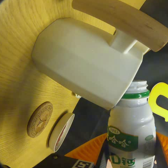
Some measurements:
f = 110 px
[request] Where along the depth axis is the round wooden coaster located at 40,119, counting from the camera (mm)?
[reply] 232 mm.
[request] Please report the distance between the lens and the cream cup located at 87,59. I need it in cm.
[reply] 11.0 cm.
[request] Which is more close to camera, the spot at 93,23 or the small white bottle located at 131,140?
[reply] The small white bottle located at 131,140.
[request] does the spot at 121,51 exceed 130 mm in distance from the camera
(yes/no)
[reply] No.
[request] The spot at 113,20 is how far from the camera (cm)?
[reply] 7.7 cm.
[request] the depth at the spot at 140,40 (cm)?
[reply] 7.6 cm.
